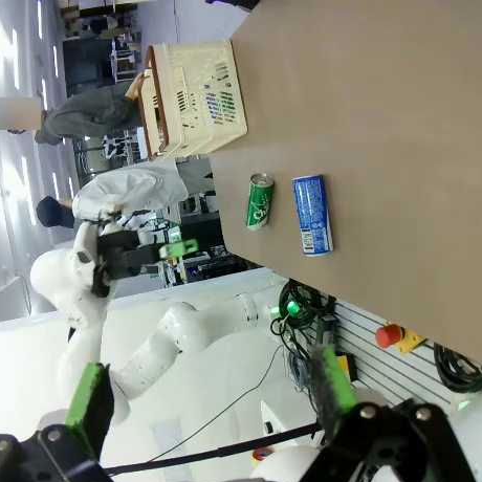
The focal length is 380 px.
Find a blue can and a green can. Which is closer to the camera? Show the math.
Blue can: pixel (311, 213), depth ~ 61.4 cm
Green can: pixel (259, 201), depth ~ 83.0 cm
Compare the depths: 61.4 < 83.0
Closer to the camera: blue can
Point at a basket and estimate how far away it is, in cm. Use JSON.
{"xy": [195, 99], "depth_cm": 84.7}
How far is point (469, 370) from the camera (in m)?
0.496
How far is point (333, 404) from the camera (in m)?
0.105
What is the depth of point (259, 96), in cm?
78.3
